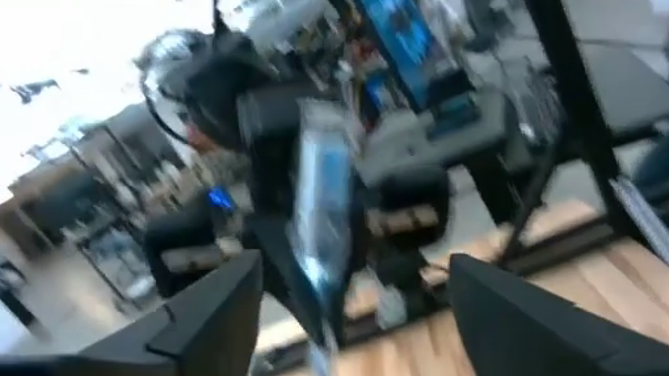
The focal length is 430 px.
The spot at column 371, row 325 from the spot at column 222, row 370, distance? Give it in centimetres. 76.7 cm
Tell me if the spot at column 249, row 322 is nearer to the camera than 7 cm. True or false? false
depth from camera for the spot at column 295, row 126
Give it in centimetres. 23.3 cm
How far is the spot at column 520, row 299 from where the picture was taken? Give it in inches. 3.1 in
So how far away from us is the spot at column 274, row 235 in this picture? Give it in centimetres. 24.0 cm
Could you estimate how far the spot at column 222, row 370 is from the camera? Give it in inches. 3.0 in
